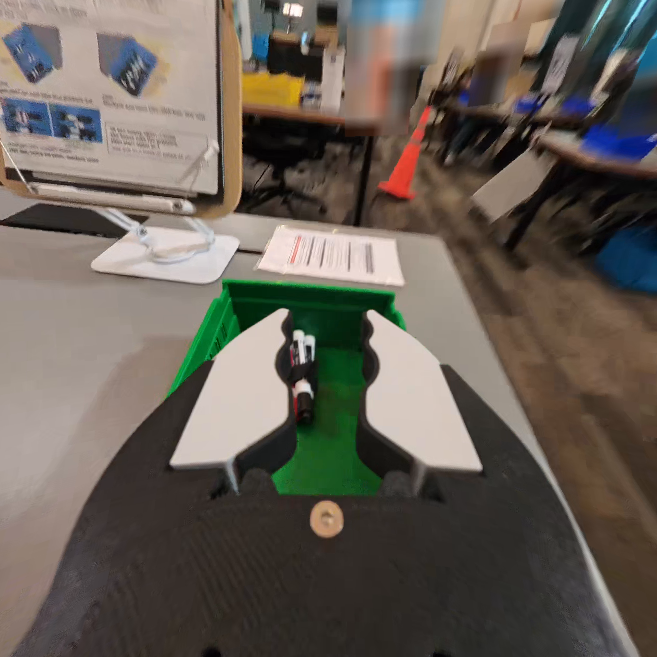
Depth-wise, which is further back, the laminated sheet located at (x=330, y=256) or the orange cone located at (x=409, y=156)? Answer: orange cone
Along the viewing direction, how far away is the white document stand located at (x=167, y=252)? In inches, please. Answer: 20.5
Need to know if pixel (x=493, y=316) is further from the camera than the bin located at (x=309, y=295). Answer: yep
Need to know the nearer one: pixel (x=211, y=140) or pixel (x=643, y=622). Answer: pixel (x=211, y=140)
distance from camera to pixel (x=182, y=110)? In inches, please. Answer: 13.4
How far back from the lens is pixel (x=447, y=74)? In inches, please. Answer: 148.0
Distance between the white document stand located at (x=167, y=252) and the laminated sheet located at (x=330, y=256) please
In inches, please. Answer: 12.4
Which is farther away in this picture, pixel (x=421, y=186) or pixel (x=331, y=113)? Answer: pixel (x=421, y=186)
